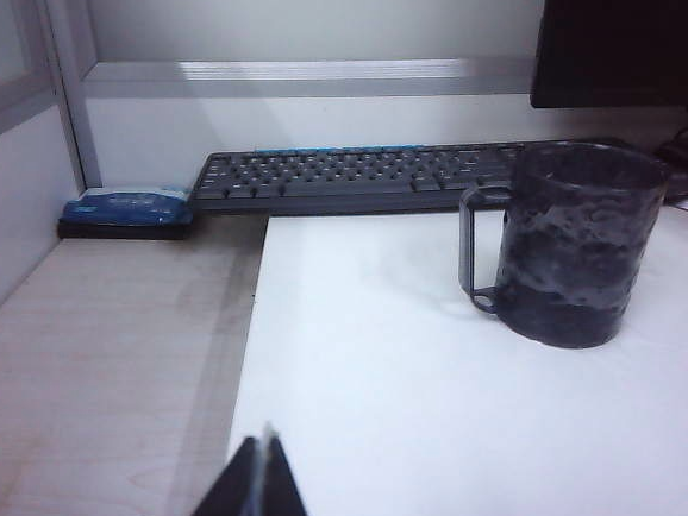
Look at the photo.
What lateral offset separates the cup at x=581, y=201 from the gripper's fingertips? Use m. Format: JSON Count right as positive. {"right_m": 0.138}
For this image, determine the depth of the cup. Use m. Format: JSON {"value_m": 0.268}
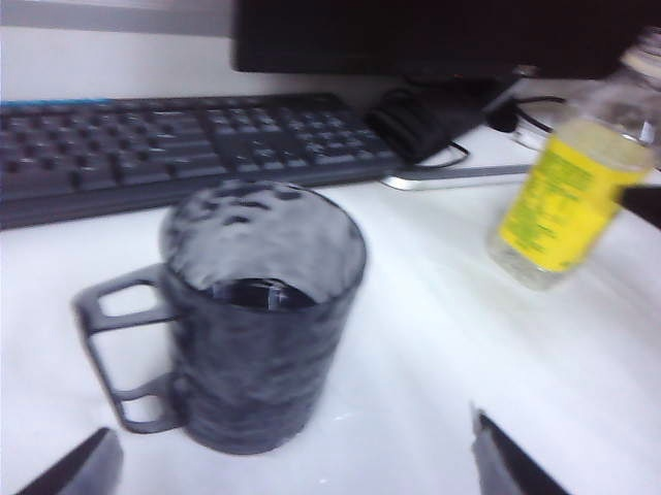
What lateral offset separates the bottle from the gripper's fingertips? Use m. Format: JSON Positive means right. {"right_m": 0.159}
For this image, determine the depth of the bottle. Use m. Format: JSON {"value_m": 0.272}
